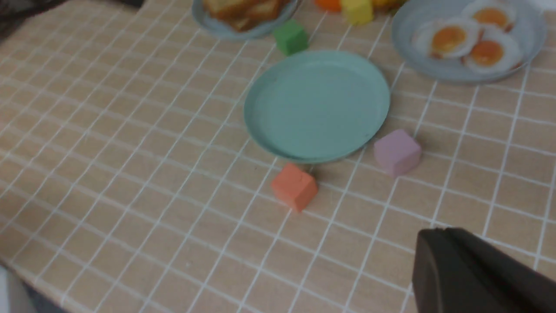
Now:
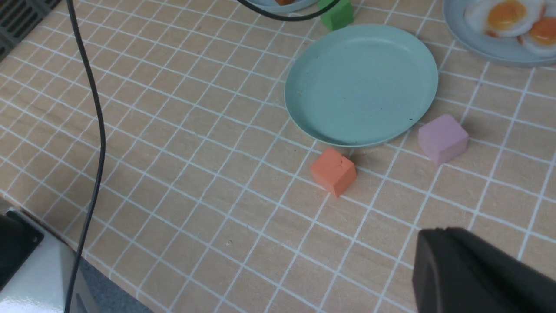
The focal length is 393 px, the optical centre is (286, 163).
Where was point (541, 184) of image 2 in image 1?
[492, 192]
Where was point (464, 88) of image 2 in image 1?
[415, 106]
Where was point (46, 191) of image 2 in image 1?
out of view
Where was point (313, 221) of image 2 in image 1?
[276, 237]
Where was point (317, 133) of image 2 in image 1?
[278, 150]
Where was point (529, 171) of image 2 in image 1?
[478, 179]
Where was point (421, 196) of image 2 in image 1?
[380, 208]
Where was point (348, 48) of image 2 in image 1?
[305, 71]
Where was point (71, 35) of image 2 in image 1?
[23, 63]
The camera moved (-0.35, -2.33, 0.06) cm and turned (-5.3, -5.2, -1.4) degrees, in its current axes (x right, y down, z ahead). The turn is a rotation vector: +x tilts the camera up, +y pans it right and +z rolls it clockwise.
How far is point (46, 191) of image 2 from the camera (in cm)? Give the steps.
Same point in image 1: out of view, so can't triangulate
Depth by eye ≈ 56.2 cm
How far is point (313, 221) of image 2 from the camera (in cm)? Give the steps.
Same point in image 1: (276, 237)
Lens distortion: small
Without the rotation = (276, 237) rotated by (5.3, 5.2, 1.4) degrees = (310, 200)
Shift in y = 200 - 221 = -21 px
Pixels from centre = 200 - 163 = 37 px
Depth = (focal length · move down - pixels from centre · move ahead) / shift = (393 · (-2.33) - 37 · 0.06) / (-21) = (-915.69 - 2.22) / (-21) = -917.91 / (-21) = 43.7 cm
